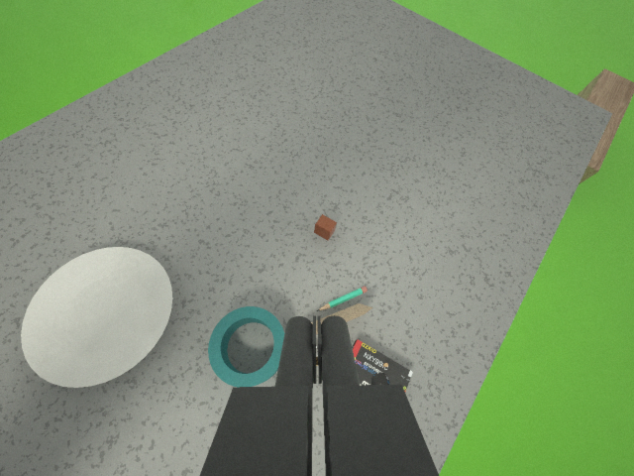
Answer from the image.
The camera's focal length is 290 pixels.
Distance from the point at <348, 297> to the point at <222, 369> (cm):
22
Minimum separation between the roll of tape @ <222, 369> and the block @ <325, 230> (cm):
17
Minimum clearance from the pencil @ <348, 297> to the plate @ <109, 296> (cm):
23
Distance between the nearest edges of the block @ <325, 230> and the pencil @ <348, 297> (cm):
11
